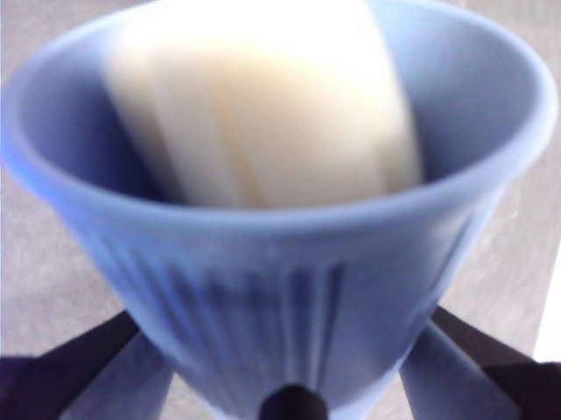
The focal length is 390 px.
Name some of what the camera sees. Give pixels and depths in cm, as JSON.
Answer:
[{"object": "blue ribbed cup", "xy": [289, 290], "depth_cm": 6.8}, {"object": "cup brush", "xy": [264, 115], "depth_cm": 12.3}]

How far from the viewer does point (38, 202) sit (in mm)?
166

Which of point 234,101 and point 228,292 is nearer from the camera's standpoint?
point 228,292

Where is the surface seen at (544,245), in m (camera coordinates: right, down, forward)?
(0.394, 0.056, 0.609)

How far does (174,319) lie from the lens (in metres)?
0.071

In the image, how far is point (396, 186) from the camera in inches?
4.62

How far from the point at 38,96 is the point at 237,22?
0.204ft

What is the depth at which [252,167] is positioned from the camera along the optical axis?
128 mm

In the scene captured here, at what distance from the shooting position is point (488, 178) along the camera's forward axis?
11.5 centimetres

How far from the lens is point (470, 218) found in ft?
0.479

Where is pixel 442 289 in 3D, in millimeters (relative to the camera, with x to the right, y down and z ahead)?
(35, 18, 91)

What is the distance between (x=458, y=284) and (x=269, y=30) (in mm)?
412

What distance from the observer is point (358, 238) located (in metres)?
0.068

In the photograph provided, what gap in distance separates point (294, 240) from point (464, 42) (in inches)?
2.63

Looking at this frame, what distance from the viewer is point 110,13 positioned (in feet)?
0.532

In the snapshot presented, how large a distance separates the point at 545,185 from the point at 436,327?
562mm

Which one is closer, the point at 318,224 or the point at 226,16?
the point at 318,224

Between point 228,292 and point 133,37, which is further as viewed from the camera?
point 133,37
